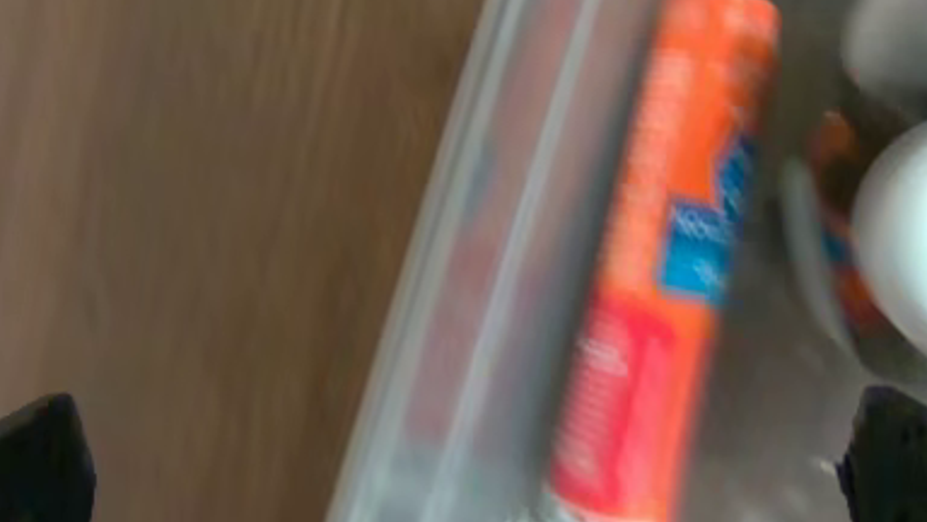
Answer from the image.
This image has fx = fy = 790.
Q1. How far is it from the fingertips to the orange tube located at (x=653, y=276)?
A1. 9.1 centimetres

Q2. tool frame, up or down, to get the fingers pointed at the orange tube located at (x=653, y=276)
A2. down

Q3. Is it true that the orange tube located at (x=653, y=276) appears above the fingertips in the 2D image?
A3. yes

